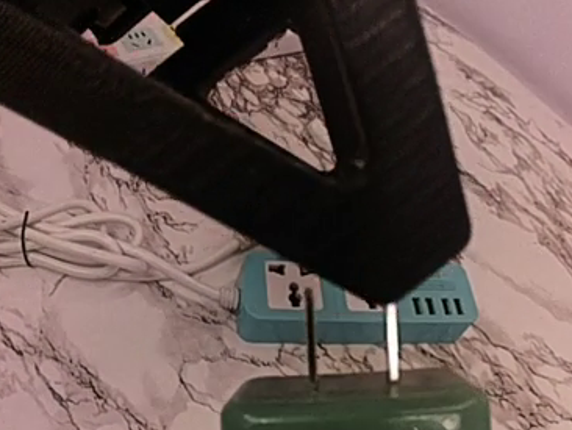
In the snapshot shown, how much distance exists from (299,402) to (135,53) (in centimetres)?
42.1

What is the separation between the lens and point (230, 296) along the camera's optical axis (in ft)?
1.10

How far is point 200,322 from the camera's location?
330mm

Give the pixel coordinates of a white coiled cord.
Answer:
(13, 238)

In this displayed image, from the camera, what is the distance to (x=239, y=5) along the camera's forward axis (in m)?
0.15

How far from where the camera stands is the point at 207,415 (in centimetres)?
29.3

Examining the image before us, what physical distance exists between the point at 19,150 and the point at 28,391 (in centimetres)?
19.1

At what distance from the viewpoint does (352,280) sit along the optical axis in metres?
0.06

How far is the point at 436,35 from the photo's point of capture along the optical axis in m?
0.66

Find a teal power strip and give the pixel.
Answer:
[357, 301]

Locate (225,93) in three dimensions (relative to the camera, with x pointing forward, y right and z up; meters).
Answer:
(0.475, -0.055, 0.109)

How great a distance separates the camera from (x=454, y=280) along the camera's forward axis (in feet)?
1.17

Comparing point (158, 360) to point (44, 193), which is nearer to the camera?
point (158, 360)

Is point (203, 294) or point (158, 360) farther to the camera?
point (203, 294)

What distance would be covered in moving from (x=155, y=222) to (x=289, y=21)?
0.24 metres

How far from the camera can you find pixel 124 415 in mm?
281

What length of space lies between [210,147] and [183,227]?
1.057 feet

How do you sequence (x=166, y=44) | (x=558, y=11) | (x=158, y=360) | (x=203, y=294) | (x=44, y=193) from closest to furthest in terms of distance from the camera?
(x=158, y=360) < (x=203, y=294) < (x=44, y=193) < (x=166, y=44) < (x=558, y=11)

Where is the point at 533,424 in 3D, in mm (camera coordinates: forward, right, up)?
(330, 171, -147)
